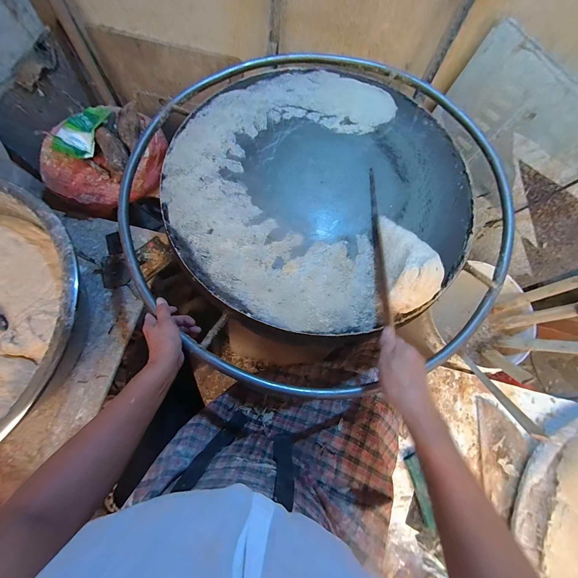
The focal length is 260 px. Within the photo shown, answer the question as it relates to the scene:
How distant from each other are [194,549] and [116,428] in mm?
191

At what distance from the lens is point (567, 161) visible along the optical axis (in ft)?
2.026

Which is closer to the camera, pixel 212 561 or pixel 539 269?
pixel 212 561

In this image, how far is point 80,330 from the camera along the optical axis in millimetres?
605

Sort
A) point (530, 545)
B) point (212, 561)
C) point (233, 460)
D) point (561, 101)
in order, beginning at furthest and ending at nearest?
point (561, 101)
point (530, 545)
point (233, 460)
point (212, 561)

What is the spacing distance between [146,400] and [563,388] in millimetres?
1847

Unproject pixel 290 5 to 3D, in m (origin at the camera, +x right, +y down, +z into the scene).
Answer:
(0.004, -0.744, 0.668)

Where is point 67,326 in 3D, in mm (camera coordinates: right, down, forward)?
(-386, 66, 447)

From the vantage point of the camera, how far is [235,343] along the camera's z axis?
4.104 ft

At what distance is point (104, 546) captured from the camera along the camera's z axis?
21.2 centimetres

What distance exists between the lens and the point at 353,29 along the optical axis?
69.8 centimetres

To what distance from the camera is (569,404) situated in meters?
0.612

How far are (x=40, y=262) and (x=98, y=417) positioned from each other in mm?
448

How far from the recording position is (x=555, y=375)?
1337 millimetres

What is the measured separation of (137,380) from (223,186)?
1.244ft

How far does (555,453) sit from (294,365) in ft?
1.907

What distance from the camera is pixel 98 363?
0.602 m

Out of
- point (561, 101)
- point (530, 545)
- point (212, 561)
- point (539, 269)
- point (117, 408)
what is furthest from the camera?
point (539, 269)

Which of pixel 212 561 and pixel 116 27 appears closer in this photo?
pixel 212 561

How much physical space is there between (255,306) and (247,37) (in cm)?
86.9

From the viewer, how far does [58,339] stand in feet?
1.452

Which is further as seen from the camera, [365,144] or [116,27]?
[116,27]

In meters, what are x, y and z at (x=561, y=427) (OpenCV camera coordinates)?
(0.615, 0.312, 0.586)
